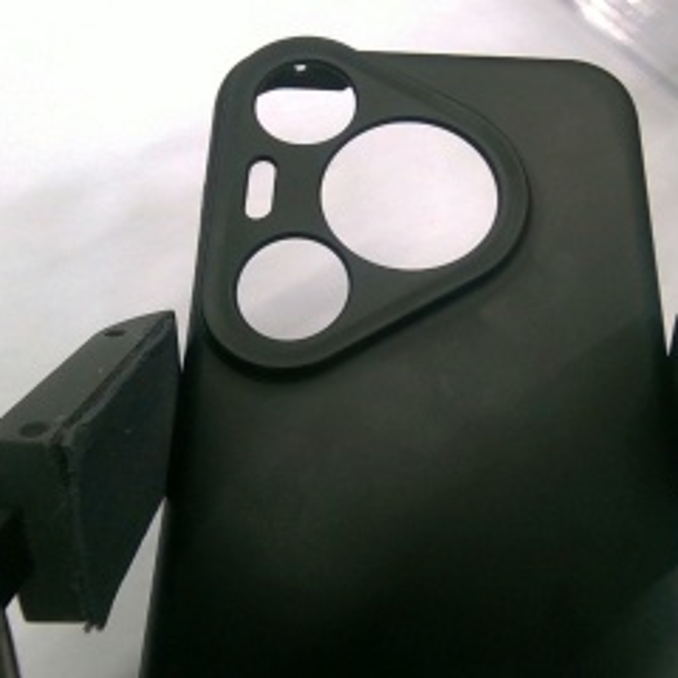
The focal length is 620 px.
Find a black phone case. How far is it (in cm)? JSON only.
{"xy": [427, 512], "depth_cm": 8.4}
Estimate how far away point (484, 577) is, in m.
0.082
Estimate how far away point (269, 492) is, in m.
0.085
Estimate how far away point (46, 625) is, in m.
0.131
